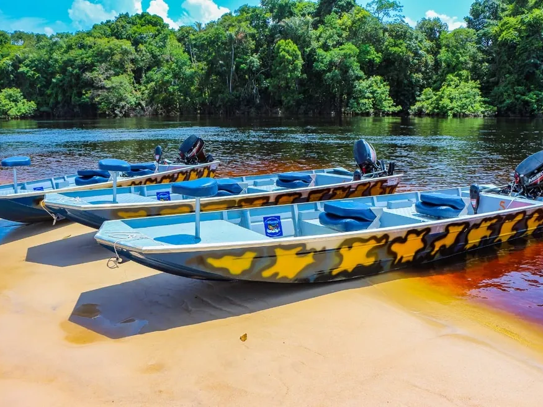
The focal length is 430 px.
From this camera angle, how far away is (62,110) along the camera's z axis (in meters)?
67.4

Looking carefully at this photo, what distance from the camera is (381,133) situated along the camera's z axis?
103 feet

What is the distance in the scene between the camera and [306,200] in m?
9.61

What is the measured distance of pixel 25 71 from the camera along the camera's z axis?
65964 mm

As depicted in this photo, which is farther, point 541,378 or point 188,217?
point 188,217

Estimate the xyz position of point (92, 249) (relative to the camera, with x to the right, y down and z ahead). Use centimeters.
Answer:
(-321, 82, 772)

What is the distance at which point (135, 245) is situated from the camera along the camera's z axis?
4691 millimetres

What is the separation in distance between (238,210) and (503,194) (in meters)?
5.68

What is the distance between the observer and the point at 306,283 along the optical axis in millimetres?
5983

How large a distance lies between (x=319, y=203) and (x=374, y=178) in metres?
3.43

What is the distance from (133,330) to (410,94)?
5570 cm

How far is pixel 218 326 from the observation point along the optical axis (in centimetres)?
502

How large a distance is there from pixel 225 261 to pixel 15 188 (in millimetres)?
5827

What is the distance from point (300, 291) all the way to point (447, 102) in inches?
1927

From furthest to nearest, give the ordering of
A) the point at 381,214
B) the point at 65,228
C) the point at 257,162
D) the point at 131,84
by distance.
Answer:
1. the point at 131,84
2. the point at 257,162
3. the point at 65,228
4. the point at 381,214

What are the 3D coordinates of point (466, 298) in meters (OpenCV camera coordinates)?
(2.69, 1.32, 6.06)

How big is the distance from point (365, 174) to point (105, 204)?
6.24m

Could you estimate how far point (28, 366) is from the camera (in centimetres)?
416

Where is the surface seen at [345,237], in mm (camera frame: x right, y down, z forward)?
(988, 450, 5794)

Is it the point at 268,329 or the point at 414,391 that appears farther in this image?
the point at 268,329

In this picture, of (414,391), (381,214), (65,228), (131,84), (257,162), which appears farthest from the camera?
(131,84)

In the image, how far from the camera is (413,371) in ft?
13.9
